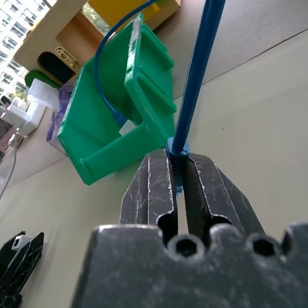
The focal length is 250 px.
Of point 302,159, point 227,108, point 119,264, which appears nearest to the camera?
point 119,264

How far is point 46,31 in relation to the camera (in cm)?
45.1

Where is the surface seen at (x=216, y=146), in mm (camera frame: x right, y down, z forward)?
(55, -7, 224)

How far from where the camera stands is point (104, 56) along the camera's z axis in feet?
1.155

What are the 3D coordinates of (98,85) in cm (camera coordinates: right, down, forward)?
(-7.8, -9.5, 35.1)

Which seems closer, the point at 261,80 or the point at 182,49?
the point at 261,80

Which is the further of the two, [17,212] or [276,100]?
[17,212]

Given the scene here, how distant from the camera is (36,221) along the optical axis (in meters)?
0.404

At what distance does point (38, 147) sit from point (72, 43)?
259 millimetres

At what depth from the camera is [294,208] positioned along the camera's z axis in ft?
0.501

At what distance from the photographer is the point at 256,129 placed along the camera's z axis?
203mm

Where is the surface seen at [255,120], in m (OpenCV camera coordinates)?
(0.084, -0.028, 0.209)

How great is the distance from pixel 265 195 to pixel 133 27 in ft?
0.826

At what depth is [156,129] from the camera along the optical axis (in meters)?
0.247

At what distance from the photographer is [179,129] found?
87 mm

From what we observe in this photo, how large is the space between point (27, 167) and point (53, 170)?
15.9 cm

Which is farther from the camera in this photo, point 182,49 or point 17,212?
point 17,212

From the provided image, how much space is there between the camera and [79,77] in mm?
361

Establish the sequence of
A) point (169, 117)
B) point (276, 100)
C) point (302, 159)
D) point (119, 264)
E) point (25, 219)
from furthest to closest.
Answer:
point (25, 219) > point (169, 117) > point (276, 100) > point (302, 159) > point (119, 264)

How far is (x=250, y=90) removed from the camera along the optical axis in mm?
228

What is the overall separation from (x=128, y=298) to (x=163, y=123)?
0.735ft

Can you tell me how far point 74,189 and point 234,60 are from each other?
27.4cm

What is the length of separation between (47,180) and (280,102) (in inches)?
15.91
